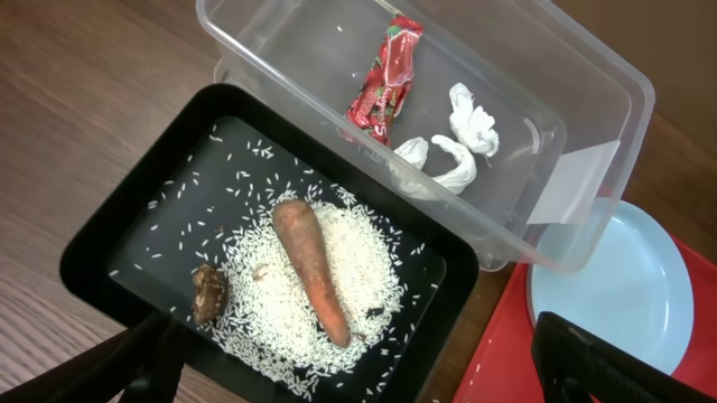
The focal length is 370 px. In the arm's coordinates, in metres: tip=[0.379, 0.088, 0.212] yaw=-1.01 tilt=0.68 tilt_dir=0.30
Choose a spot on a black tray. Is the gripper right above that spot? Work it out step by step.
Black tray: pixel (124, 225)
Where the gripper would land: (305, 293)
Offset right in the image ≈ -0.145 m
Offset up in the image ≈ 0.052 m
Image right, in the arm's axes = (cos(yaw), sin(yaw)) = (cos(-1.01), sin(-1.01)) = (0.532, -0.847)
Image up, in the arm's axes = (-sin(yaw), cos(yaw)) = (0.847, 0.532)
Move = offset right · image right + offset up · image up = -0.145 · (0.532, -0.847) + 0.052 · (0.847, 0.532) = (-0.033, 0.150) m
Goal = tip + move = (0.379, 0.088) + (-0.033, 0.150) = (0.346, 0.238) m
Length of the move = √((-0.033)² + 0.150²) = 0.154 m
Lined up (within 0.02 m)? 0.154 ≥ 0.02, so no
